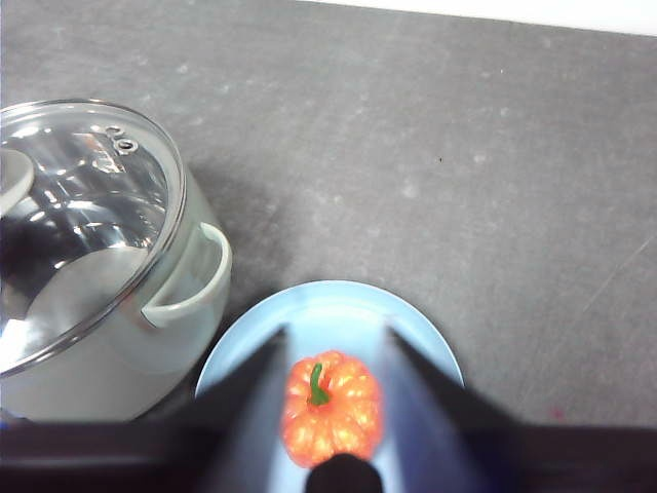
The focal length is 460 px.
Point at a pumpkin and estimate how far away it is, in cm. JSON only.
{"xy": [332, 411], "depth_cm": 30.2}
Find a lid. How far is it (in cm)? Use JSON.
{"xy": [94, 216], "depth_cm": 41.9}
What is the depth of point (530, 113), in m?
0.535
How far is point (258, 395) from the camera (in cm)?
8.9
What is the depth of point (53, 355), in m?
0.253
